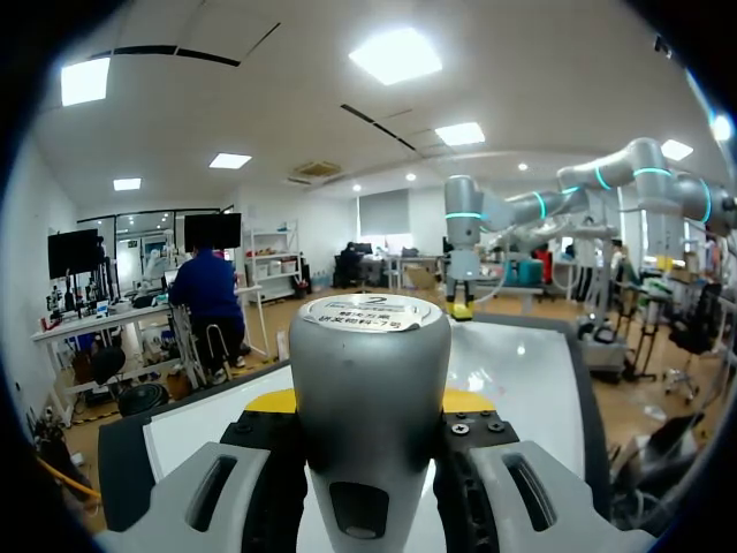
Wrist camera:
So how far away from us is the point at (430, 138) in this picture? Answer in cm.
about 307.9 centimetres
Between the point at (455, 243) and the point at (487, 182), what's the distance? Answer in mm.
about 4975 millimetres
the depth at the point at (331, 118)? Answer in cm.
about 242.6 centimetres
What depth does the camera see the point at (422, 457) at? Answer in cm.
about 7.0 centimetres
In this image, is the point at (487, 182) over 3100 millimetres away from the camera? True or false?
true
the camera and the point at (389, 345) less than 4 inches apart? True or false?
true
